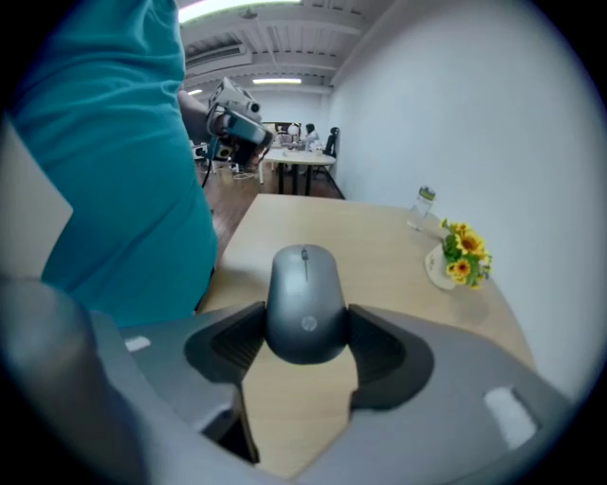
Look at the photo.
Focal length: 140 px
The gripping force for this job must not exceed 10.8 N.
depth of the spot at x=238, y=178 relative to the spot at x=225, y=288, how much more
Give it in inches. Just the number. 107.0
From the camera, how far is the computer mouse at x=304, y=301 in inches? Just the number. 3.3
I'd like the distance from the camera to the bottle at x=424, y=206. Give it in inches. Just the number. 18.2
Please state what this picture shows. The picture shows a gripper holding a grey computer mouse above a light wooden table, with a person in a teal shirt standing to the left.
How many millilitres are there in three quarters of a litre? 750 millilitres
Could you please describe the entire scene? In an indoor room with pale walls and ceiling lights, a gripper holds a computer mouse over a light wooden table. A small pot of yellow flowers and a clear container stand on the right side of the table, and a person in teal clothing is on the left. Further back there are another table and some people.
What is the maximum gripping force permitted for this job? 10.8 N
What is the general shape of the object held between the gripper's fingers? A rounded, elongated oval
